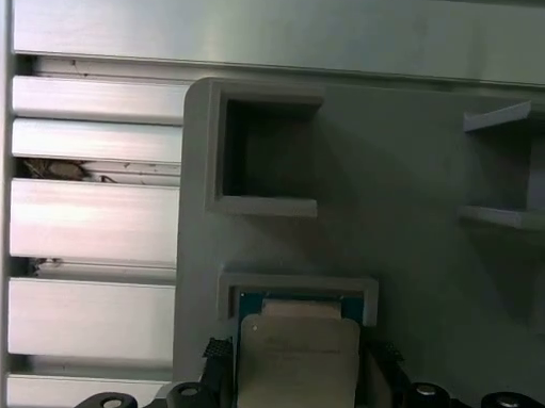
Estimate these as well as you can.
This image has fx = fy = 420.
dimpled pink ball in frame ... no
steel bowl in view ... no
